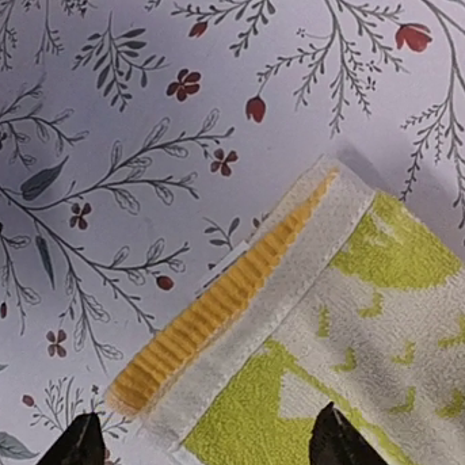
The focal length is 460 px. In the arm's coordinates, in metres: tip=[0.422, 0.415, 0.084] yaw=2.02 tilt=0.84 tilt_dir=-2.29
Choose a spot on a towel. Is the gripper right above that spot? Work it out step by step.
Towel: at (345, 308)
Going straight down, the gripper lands at: (273, 401)
Offset right in the picture ≈ 0.026 m
Offset up in the picture ≈ 0.030 m
Picture right, in the arm's axes = (cos(yaw), sin(yaw)) = (cos(2.02), sin(2.02)) = (-0.434, 0.901)
Picture up, in the arm's axes = (-sin(yaw), cos(yaw)) = (-0.901, -0.434)
Move = offset right * picture right + offset up * picture up = 0.026 * (-0.434, 0.901) + 0.030 * (-0.901, -0.434) = (-0.038, 0.010) m
New position = tip + move = (0.422, 0.415) + (-0.038, 0.010) = (0.384, 0.425) m
Distance to move = sqrt((-0.038)^2 + 0.010^2) = 0.039 m
Lined up (within 0.02 m)? 0.039 >= 0.02, so no
